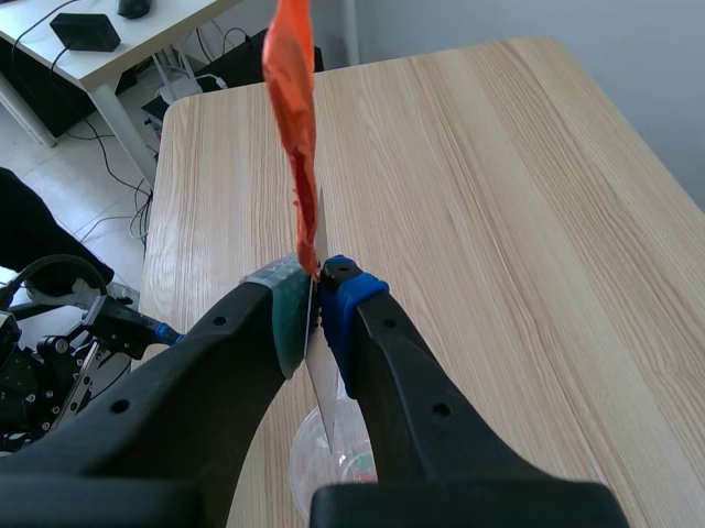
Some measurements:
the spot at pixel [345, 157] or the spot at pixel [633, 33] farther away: the spot at pixel [633, 33]
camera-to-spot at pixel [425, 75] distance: 63.3cm
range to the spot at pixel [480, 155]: 53.3cm
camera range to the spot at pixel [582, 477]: 33.0cm
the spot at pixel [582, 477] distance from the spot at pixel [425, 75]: 54.2cm
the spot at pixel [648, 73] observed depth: 68.4cm
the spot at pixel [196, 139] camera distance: 59.7cm
